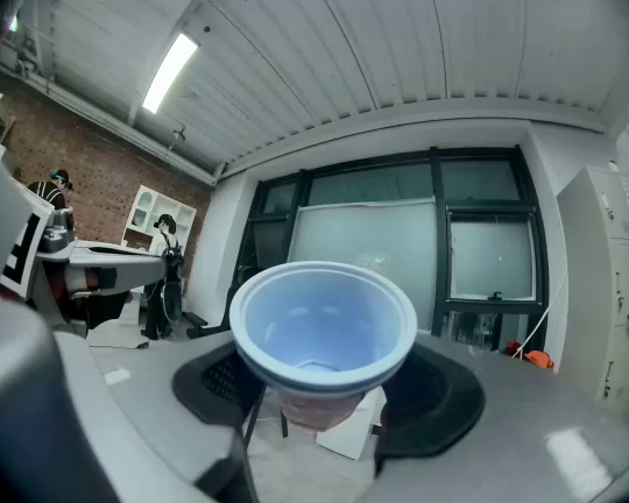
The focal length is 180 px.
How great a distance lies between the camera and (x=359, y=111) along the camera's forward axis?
1495mm

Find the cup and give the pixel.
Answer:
[322,327]

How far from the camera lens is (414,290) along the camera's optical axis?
1.360 m

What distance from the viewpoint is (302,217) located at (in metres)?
2.197

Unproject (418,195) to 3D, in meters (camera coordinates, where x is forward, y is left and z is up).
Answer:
(1.569, -1.069, 0.575)

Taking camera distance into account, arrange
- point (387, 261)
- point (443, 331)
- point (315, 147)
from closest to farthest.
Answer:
point (387, 261), point (443, 331), point (315, 147)

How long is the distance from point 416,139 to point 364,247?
1225 millimetres

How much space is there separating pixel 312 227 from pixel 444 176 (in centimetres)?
156.4

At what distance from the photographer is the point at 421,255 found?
1.385 metres

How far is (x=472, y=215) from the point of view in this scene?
3.803ft

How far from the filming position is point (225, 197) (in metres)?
2.786

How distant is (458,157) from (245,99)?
2.401 metres

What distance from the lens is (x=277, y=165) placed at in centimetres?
233.0

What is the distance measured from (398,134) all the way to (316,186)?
1.252m

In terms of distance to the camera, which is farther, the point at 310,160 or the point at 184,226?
the point at 184,226

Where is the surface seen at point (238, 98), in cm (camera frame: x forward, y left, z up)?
(148.1, 88.3, 169.7)

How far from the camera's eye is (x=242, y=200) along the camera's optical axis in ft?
8.448
